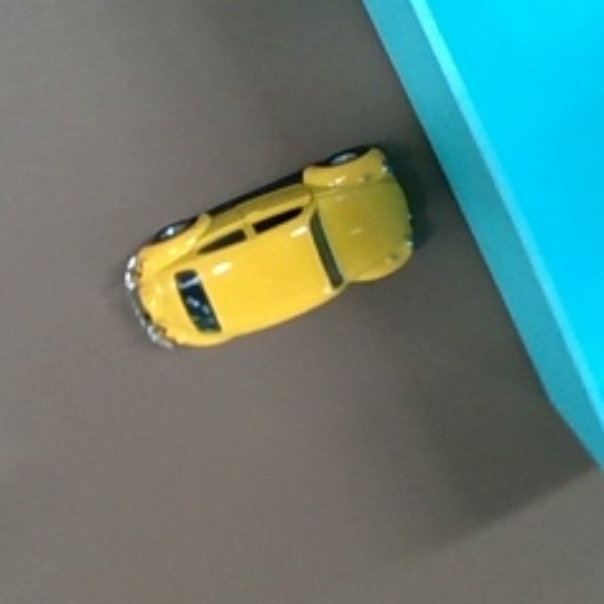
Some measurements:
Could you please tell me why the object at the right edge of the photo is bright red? The object at the right edge is actually bright turquoise blue, not red.
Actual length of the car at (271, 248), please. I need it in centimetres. 10.9 centimetres
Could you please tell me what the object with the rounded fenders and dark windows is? A yellow toy car
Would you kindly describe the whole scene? A yellow toy car with a rounded, classic shape sits on a plain grey-brown surface. A bright turquoise object with straight edges fills the upper right side and casts a shadow on the surface.
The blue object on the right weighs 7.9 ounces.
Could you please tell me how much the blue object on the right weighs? 7.9 ounces
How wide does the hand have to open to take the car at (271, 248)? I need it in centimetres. 4.8 centimetres
